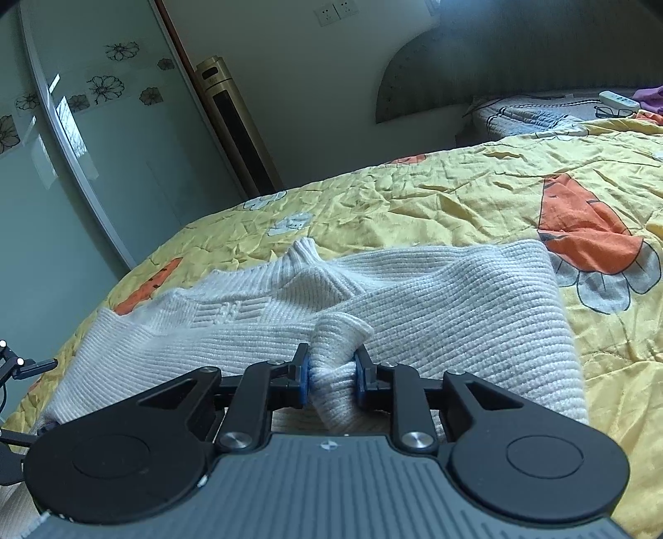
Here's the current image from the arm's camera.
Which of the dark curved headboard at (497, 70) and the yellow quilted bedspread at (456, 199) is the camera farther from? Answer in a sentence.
Given the dark curved headboard at (497, 70) and the yellow quilted bedspread at (456, 199), the farther one from the lens is the dark curved headboard.

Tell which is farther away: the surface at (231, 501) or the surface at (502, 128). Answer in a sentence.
Of the pair the surface at (231, 501) and the surface at (502, 128), the one farther out is the surface at (502, 128).

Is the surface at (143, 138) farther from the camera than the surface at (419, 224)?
yes

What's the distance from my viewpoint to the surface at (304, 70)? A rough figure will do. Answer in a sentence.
From where the picture was taken, the surface at (304, 70) is about 43 inches away.

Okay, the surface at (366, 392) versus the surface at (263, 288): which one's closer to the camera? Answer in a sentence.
In this photo, of the surface at (366, 392) and the surface at (263, 288), the one closer to the camera is the surface at (366, 392).

